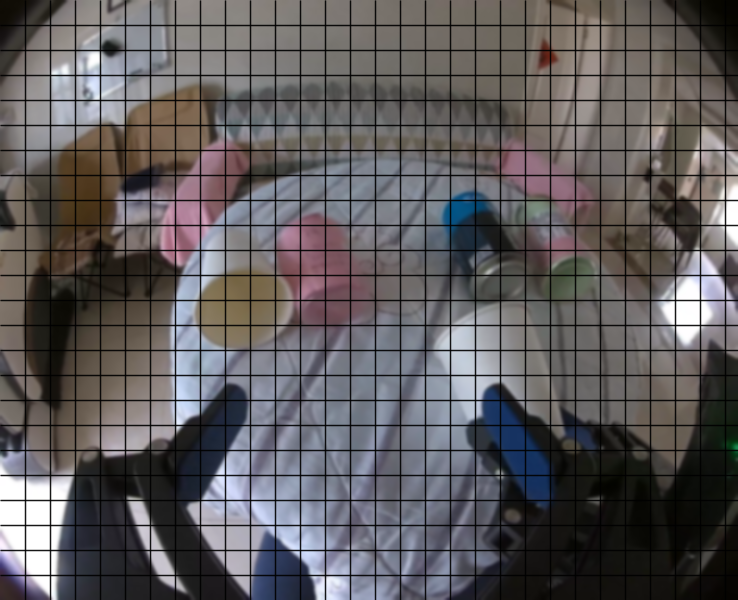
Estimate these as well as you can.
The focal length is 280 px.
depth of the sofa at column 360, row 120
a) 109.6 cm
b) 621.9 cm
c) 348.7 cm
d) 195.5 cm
a
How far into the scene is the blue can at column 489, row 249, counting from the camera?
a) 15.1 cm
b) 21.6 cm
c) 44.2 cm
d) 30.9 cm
b
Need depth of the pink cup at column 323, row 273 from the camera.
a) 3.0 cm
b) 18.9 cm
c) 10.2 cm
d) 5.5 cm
b
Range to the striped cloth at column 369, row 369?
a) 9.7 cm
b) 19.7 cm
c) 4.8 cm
b
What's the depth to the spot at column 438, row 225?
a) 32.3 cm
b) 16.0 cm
a
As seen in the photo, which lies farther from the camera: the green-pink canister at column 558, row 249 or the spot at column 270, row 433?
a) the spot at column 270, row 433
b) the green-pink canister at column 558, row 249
b
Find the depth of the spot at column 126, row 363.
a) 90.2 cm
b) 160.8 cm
a
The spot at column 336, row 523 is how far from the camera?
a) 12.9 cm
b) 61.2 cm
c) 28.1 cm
a
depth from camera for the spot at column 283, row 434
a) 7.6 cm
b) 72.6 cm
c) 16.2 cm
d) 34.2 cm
c
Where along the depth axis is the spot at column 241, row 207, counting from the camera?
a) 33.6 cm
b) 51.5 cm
a
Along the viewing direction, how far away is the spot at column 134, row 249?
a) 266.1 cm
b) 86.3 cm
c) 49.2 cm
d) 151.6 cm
b
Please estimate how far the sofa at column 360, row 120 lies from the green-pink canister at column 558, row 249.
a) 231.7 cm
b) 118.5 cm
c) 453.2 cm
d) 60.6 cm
b
